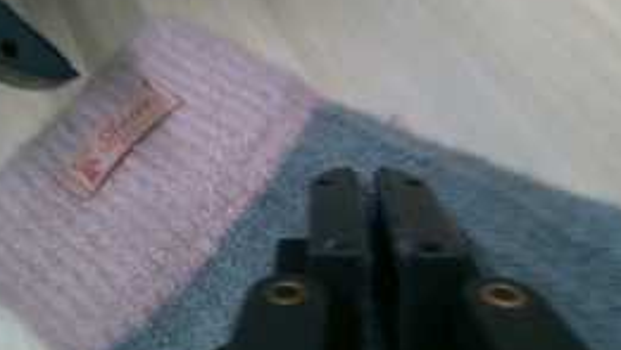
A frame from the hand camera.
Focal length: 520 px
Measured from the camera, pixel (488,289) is 67 mm away.
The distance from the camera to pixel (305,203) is 103 mm.
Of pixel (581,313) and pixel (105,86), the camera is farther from pixel (105,86).
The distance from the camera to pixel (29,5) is 161 mm.
